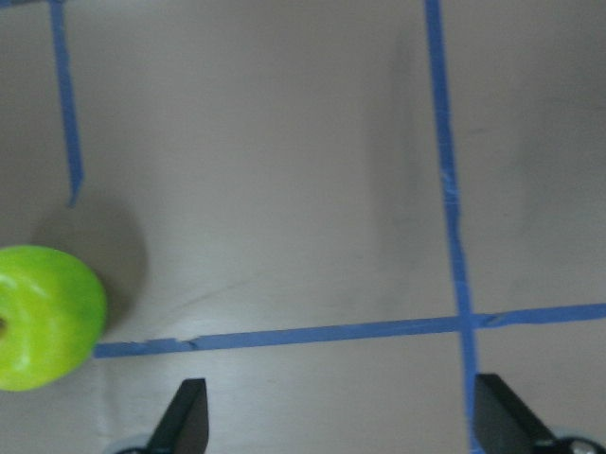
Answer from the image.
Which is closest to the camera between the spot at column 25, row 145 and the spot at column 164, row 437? the spot at column 164, row 437
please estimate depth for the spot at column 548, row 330 about 10.9 in
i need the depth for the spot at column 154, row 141 about 11.3 in
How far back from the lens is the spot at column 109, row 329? about 11.6 in
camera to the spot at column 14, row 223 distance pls about 11.7 in
